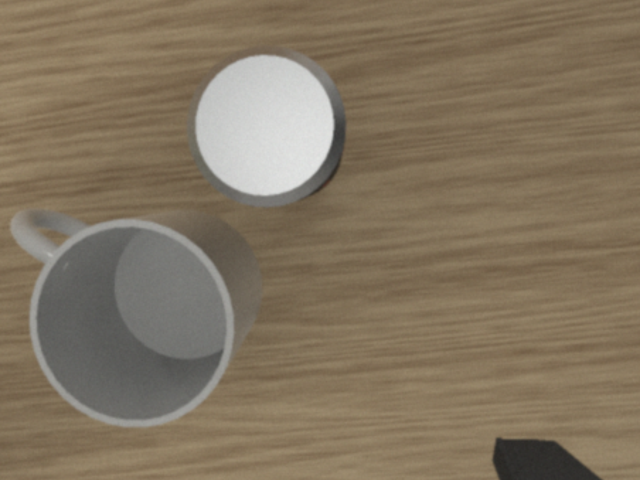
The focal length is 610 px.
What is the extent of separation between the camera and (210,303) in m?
0.33

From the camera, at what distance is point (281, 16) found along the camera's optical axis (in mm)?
322

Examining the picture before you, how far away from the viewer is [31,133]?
33.1 centimetres

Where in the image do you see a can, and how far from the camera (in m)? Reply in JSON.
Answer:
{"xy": [266, 126], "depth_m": 0.195}

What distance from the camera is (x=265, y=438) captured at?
343 millimetres

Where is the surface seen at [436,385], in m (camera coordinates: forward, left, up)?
(0.338, -0.063, -0.079)

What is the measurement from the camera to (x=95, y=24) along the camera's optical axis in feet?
1.07

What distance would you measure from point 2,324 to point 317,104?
25.4cm

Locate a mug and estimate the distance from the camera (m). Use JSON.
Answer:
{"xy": [139, 310], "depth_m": 0.334}

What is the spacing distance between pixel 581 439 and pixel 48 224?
300 mm

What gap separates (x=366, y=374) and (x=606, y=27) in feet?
0.72

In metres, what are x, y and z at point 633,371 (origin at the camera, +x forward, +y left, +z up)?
(0.334, -0.164, -0.069)

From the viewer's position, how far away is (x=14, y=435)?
34.7 centimetres

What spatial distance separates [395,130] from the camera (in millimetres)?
326

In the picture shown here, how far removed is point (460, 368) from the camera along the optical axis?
33.6 centimetres
